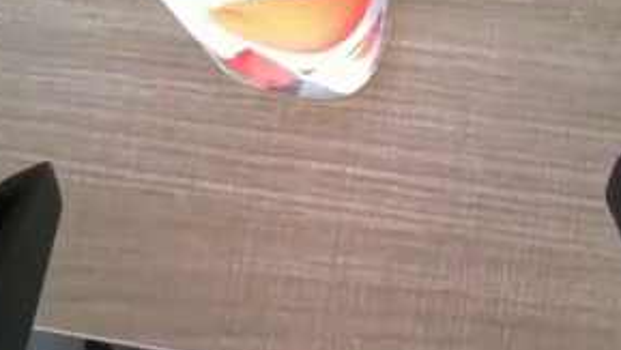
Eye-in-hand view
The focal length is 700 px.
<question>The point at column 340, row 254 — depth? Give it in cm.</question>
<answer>25.1 centimeters</answer>
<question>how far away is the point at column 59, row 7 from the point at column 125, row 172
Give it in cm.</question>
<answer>7.1 centimeters</answer>
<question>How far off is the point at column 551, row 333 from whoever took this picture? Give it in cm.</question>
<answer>24.2 centimeters</answer>
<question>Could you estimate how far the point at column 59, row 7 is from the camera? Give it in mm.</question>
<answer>272 millimeters</answer>
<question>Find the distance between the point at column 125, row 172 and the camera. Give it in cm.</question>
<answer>26.2 centimeters</answer>
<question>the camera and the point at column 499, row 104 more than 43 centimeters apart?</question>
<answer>No</answer>
